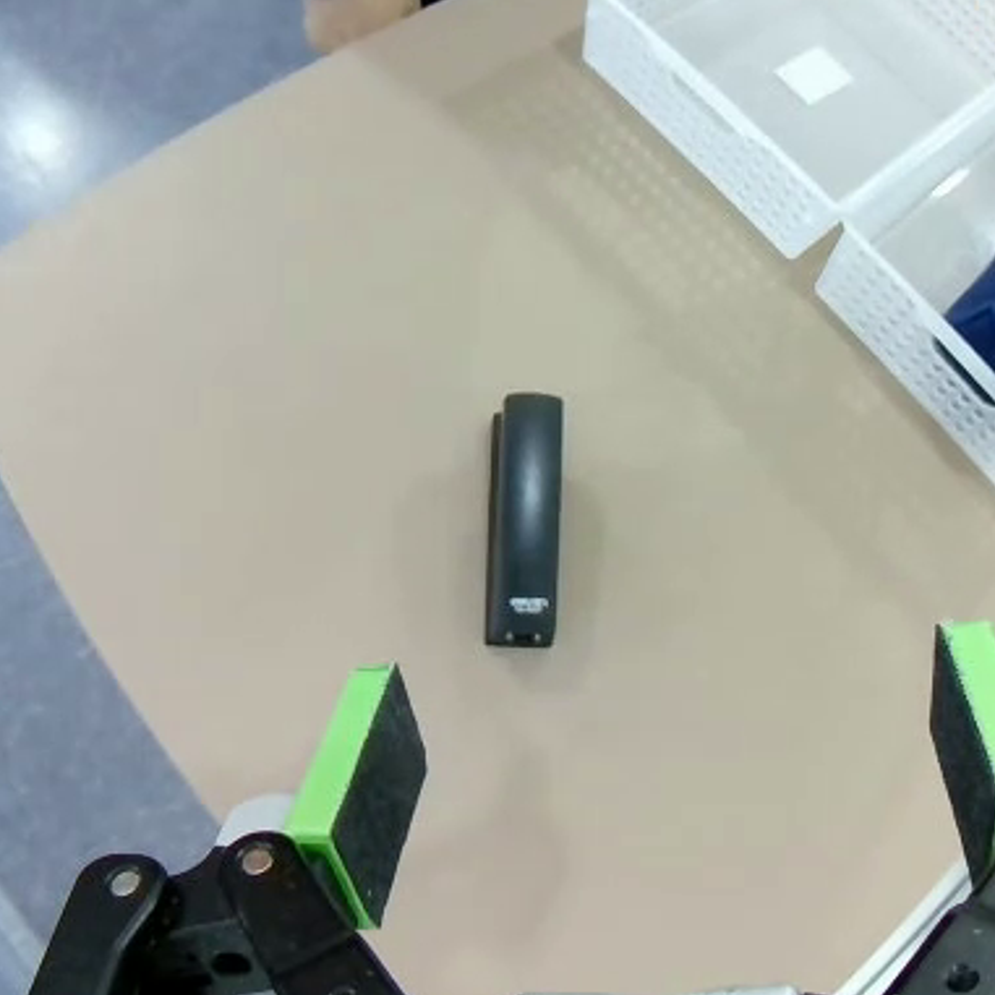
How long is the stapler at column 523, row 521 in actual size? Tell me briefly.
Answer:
Roughly 11.6 cm.
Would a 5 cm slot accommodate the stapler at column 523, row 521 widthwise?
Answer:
Yes.
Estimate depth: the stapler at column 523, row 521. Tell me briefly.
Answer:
Maybe 42.1 cm.
